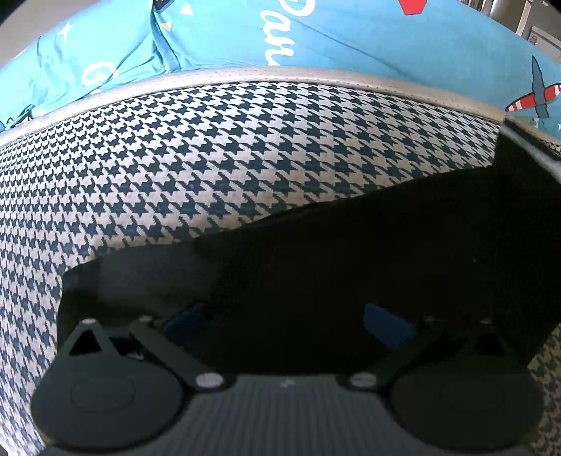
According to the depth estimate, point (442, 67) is 0.215 m from the camera.
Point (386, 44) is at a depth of 0.207 m.
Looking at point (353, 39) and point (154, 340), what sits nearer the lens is point (154, 340).
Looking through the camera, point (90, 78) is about 0.210 m away.
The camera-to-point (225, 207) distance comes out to 0.146 m.
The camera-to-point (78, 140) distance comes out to 0.178 m.
